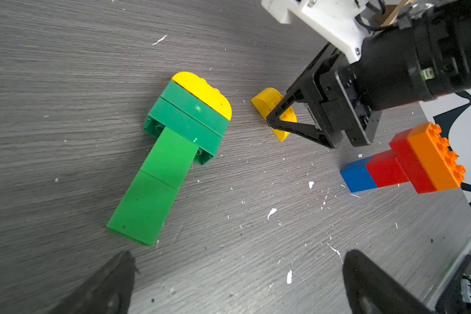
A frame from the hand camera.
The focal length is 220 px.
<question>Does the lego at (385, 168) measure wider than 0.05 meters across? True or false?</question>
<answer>false</answer>
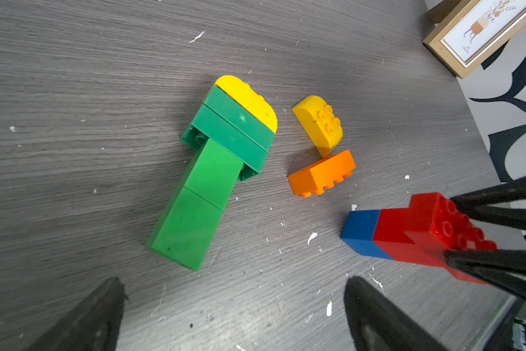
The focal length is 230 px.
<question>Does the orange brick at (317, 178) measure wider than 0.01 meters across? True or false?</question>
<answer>true</answer>
